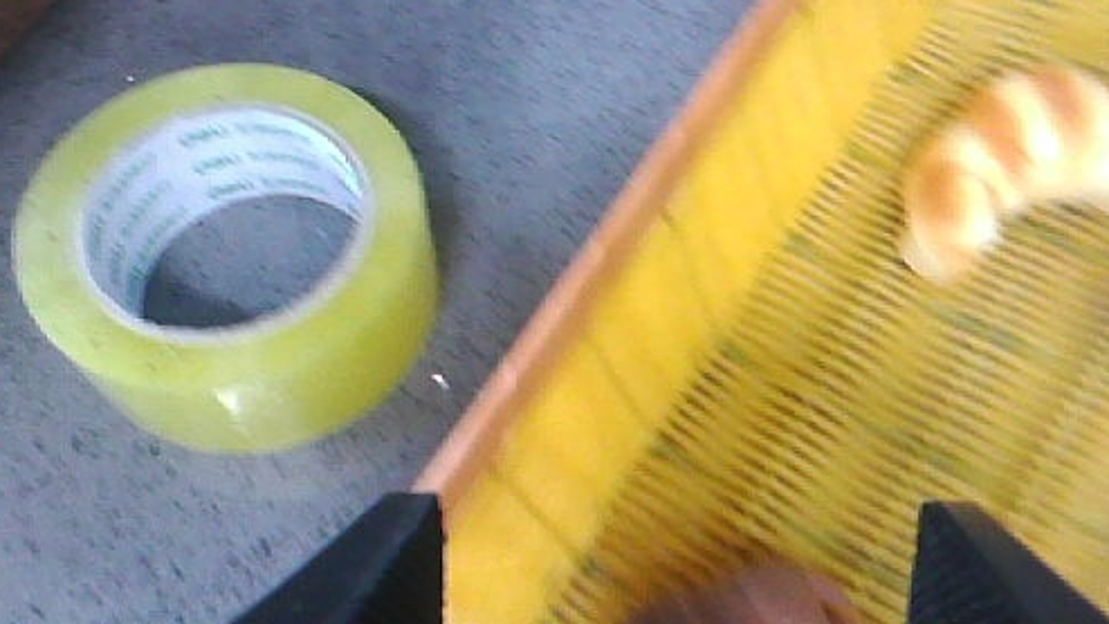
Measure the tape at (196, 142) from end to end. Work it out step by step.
Actual span: about 12.2 cm
Endpoints: (98, 110), (383, 396)
Span in pixels = sqrt((383 - 98)^2 + (396 - 110)^2) = 404 px
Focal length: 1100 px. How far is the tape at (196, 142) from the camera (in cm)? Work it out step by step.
Distance from the camera = focal length * actual span / span in pixels = 1100 * 12.2 / 404 = 33.2 cm
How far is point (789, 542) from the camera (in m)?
0.328
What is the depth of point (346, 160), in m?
0.342
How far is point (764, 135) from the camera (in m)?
0.348
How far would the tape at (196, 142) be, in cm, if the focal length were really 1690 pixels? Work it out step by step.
Distance from the camera = focal length * actual span / span in pixels = 1690 * 12.2 / 404 = 51.0 cm
